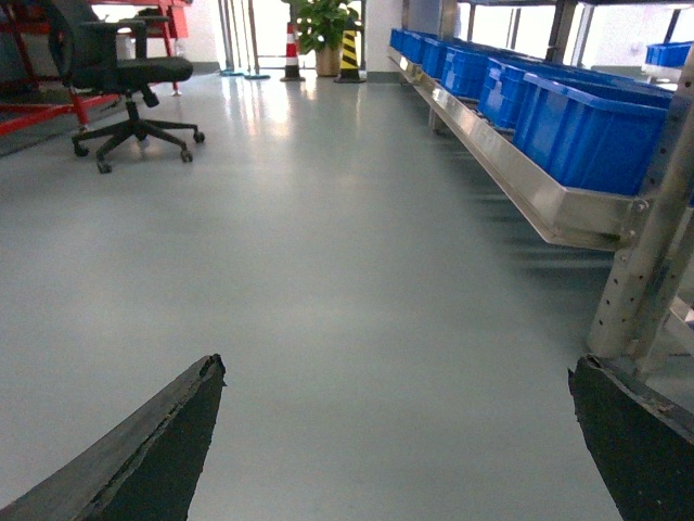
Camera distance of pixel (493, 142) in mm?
1121
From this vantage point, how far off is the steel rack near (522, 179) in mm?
940
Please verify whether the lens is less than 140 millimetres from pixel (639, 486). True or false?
true
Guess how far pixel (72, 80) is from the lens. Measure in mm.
1885
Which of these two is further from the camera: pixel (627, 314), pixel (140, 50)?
pixel (140, 50)
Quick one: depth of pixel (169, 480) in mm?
80
